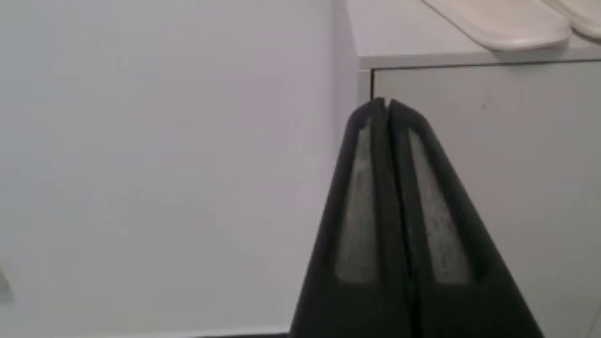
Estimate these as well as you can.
- what depth is the point at (17, 193) at
A: 66 cm
B: 44 cm
- A: 66 cm
- Give me the depth of the point at (225, 68).
A: 33 cm
B: 57 cm
- B: 57 cm
- which one is more distant the point at (191, 239) or the point at (399, 15)
A: the point at (191, 239)
B: the point at (399, 15)
- A: the point at (191, 239)
- Along the viewing direction, how far away is the point at (146, 297)?
A: 318 cm
B: 124 cm
C: 78 cm
D: 199 cm
- C: 78 cm
- Is the point at (386, 12) at less than 18 cm from the camera?
A: No
B: Yes
- A: No
- what's the real distance the point at (17, 193) to the point at (146, 297)
A: 23 cm
B: 36 cm
- A: 23 cm
- Find the distance between the point at (540, 128) and the camera.
A: 34 cm
B: 55 cm
- A: 34 cm
- What is the direct line distance between the point at (386, 12) and the point at (540, 128)?
A: 13 cm
B: 6 cm
- A: 13 cm
